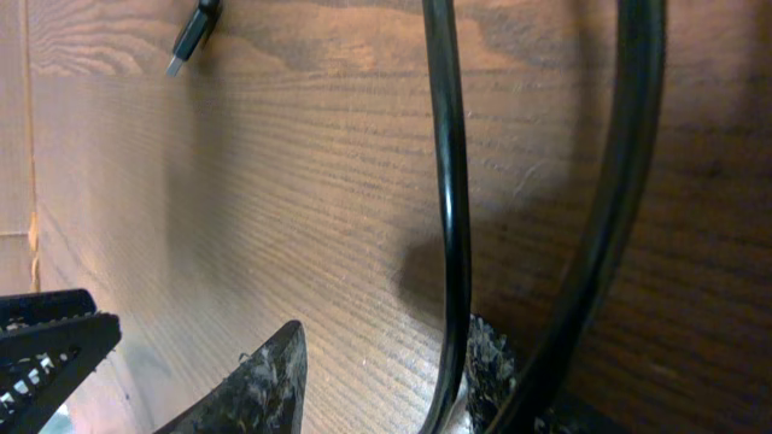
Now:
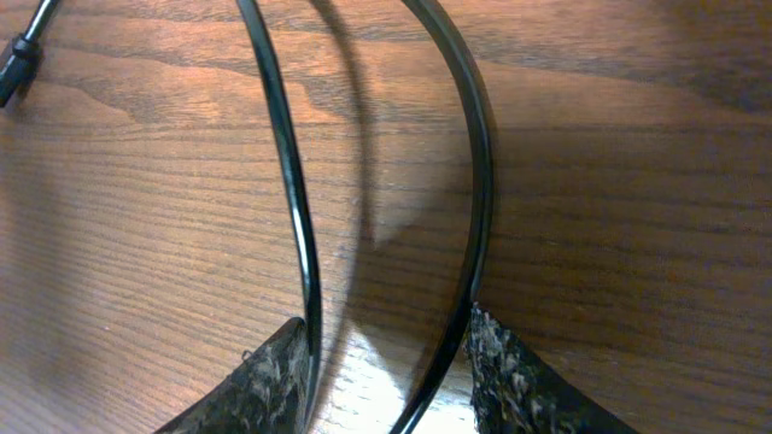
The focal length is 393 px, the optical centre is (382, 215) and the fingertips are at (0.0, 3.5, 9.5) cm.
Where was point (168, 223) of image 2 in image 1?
[310, 177]
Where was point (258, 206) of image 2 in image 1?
[406, 168]
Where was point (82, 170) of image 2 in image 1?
[240, 118]
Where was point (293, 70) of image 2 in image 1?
[467, 4]
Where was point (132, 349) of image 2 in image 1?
[269, 295]
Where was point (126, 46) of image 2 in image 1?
out of view
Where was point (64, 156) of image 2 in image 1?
[227, 104]
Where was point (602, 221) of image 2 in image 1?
out of view
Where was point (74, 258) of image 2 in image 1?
[228, 201]
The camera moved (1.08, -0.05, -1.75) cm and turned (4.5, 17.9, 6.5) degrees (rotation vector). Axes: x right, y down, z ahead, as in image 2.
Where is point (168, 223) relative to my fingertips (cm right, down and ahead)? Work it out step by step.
In image 1: (310, 177)
Lens distortion: small
Corrected for the turn = (310, 177) rotated by (-4.5, -17.9, -6.5) degrees = (169, 222)
Shift in x = 169 - 168 = 1 px, too small to triangulate
Depth by eye ~ 13.8 cm
Right of the camera = (x - centre x) * depth / focal length = (168 - 382) * 13.8 / 393 = -7.5 cm
Down from the camera = (y - centre y) * depth / focal length = (223 - 215) * 13.8 / 393 = 0.3 cm
From the fingertips = (right, down, depth) - fingertips = (-7.5, 0.3, 13.8) - (0.0, 3.5, 9.5) = (-7.5, -3.2, 4.3) cm
Is that point where the fingertips would close? no
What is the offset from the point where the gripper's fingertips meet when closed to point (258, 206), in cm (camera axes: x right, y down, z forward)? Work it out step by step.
In image 1: (406, 168)
Lens distortion: small
Corrected for the turn = (406, 168) rotated by (-4.5, -17.9, -6.5) degrees = (278, 203)
Shift in x = 278 - 258 = 20 px
Pixels from centre = 278 - 382 = -104 px
Depth = (focal length * move right - pixels from centre * move ahead) / shift = (393 * 1.08 - (-104) * (-1.75)) / 20 = (424.44 - 182) / 20 = 242.44 / 20 = 12.1 cm
Right of the camera = (x - centre x) * depth / focal length = (258 - 382) * 12.1 / 393 = -3.8 cm
Down from the camera = (y - centre y) * depth / focal length = (206 - 215) * 12.1 / 393 = -0.3 cm
From the fingertips = (right, down, depth) - fingertips = (-3.8, -0.3, 12.1) - (0.0, 3.5, 9.5) = (-3.8, -3.8, 2.6) cm
Is that point where the fingertips would close? no
